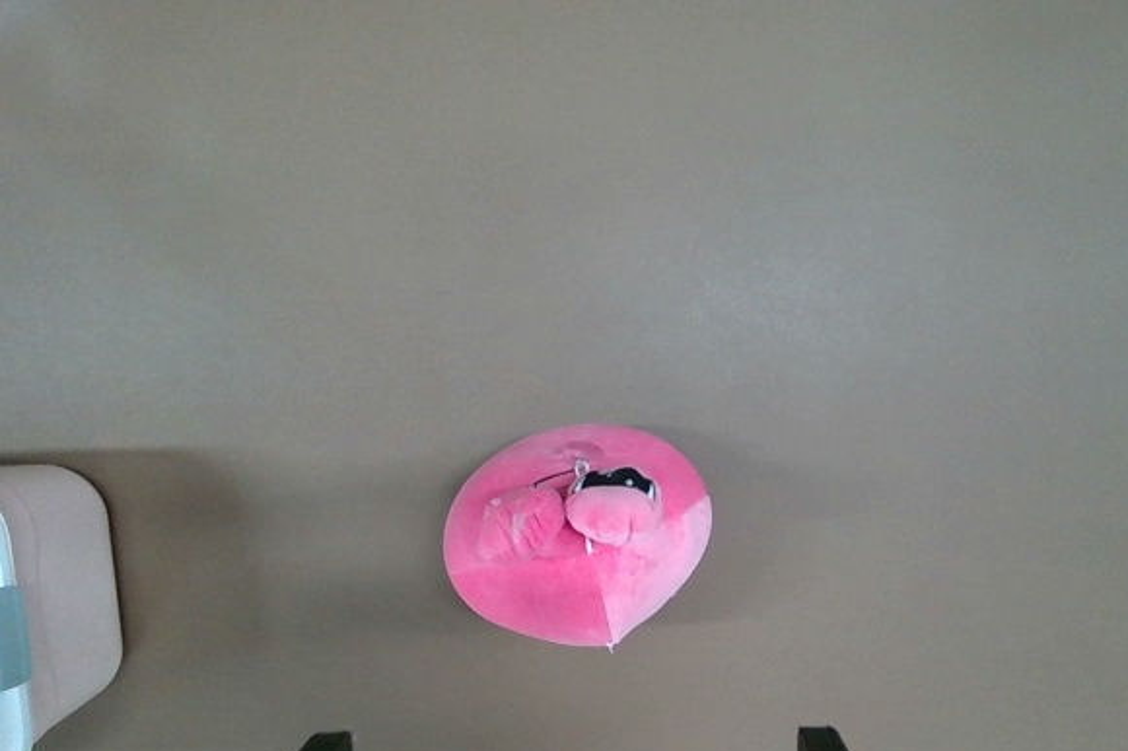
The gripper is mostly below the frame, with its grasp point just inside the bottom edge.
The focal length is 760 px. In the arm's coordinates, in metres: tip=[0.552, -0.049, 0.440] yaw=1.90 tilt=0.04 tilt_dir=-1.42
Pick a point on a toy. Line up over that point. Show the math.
Toy: at (580, 532)
Where the gripper would land: (622, 524)
Offset right in the picture ≈ -0.025 m
Offset up in the picture ≈ -0.008 m
Picture right, in the arm's axes = (cos(yaw), sin(yaw)) = (cos(1.90), sin(1.90)) = (-0.323, 0.946)
Picture up, in the arm's axes = (-sin(yaw), cos(yaw)) = (-0.946, -0.323)
Move = offset right × picture right + offset up × picture up = -0.025 × (-0.323, 0.946) + (-0.008) × (-0.946, -0.323) = (0.016, -0.021) m
Target = tip + move = (0.552, -0.049) + (0.016, -0.021) = (0.568, -0.070) m
Distance to move = √(0.016² + (-0.021)²) = 0.026 m
Lined up before moving (within 0.02 m)? 0.026 ≥ 0.02, so no
